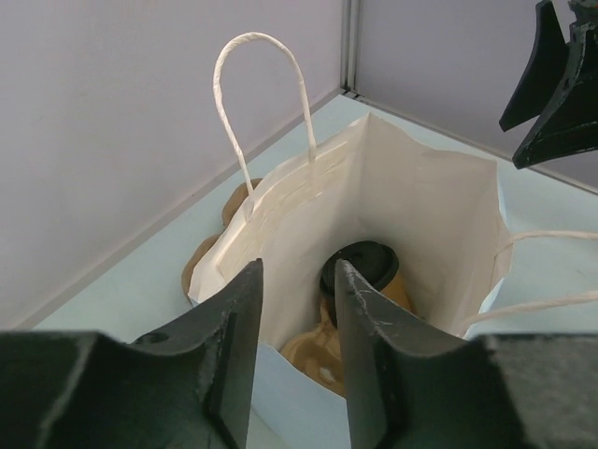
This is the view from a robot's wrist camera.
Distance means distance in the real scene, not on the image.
The segment joining the spot at column 291, row 87 and the spot at column 448, row 100 has a length of 31.6 cm.
Out of the spot at column 308, row 211 and the spot at column 448, row 100, the one further from the camera is the spot at column 448, row 100.
The real-world distance between the spot at column 374, row 365 and the spot at column 43, row 282 is approximately 56.8 cm.
In camera coordinates, the spot at column 43, row 282 has a depth of 49.9 cm.
Measured from the camera, the spot at column 562, row 262 is 50.5 cm away.
Straight-line distance, the spot at column 562, row 262 to the spot at column 308, row 211: 40.8 cm.
